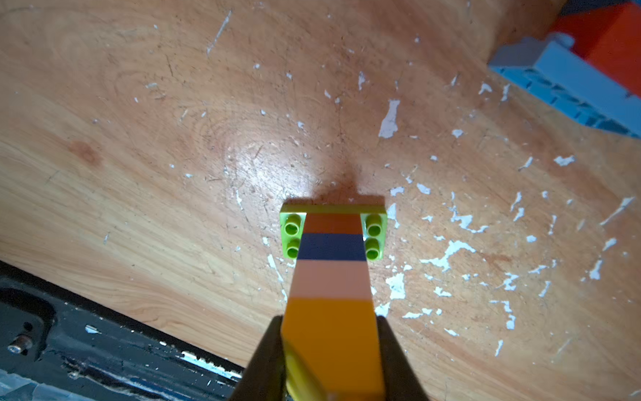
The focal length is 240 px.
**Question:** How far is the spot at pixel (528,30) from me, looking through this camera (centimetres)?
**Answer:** I'd say 9.9 centimetres.

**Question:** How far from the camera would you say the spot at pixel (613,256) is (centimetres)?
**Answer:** 14.6 centimetres or so.

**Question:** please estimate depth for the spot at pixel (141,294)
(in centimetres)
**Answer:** Roughly 18.6 centimetres.

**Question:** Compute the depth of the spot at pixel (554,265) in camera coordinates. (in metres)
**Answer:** That's 0.151 metres.

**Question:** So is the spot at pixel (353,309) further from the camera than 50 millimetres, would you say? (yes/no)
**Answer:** yes

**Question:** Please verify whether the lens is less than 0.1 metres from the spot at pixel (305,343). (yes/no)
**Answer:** yes

